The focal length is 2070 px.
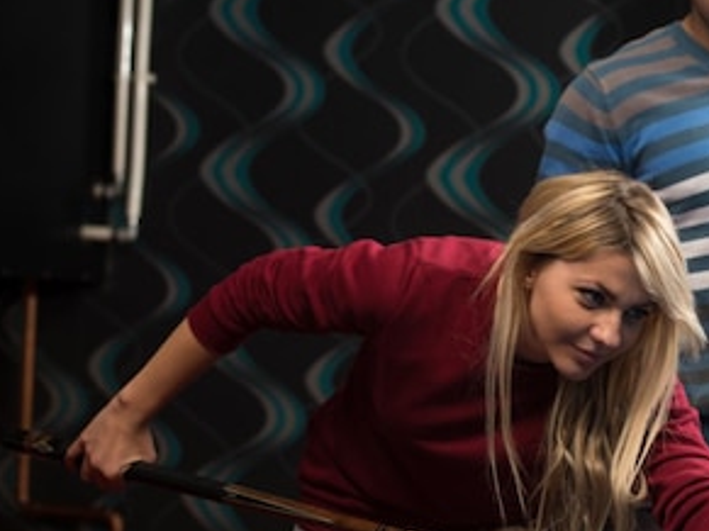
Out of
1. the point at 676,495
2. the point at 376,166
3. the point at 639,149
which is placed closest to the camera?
the point at 676,495

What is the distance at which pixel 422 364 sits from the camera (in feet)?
8.72

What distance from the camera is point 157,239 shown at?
3.93 metres

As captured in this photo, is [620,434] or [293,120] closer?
[620,434]

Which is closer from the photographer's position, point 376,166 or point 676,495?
point 676,495

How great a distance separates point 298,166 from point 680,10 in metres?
0.78

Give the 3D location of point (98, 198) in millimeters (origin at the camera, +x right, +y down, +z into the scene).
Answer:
(-480, -125, 3946)

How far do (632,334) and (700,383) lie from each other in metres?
0.56

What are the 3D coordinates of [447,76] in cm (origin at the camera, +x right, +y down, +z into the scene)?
(17, -34, 370)

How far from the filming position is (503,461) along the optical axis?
265cm

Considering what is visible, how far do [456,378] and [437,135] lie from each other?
112 cm

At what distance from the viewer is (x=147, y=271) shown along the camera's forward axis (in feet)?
12.9

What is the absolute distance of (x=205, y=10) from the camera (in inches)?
153

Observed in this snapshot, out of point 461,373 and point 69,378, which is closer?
point 461,373

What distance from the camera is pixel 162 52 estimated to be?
3.92 m

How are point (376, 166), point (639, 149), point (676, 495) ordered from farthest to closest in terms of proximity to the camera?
point (376, 166), point (639, 149), point (676, 495)

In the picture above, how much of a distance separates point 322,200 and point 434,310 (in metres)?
1.15

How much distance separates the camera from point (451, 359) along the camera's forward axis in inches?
104

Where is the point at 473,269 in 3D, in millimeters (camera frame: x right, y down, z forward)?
(155, 5, 2693)

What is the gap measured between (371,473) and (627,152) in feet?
2.38

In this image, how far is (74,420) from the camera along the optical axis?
401 cm

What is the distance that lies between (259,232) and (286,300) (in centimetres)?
116

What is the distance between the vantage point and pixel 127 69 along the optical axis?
3.90 m
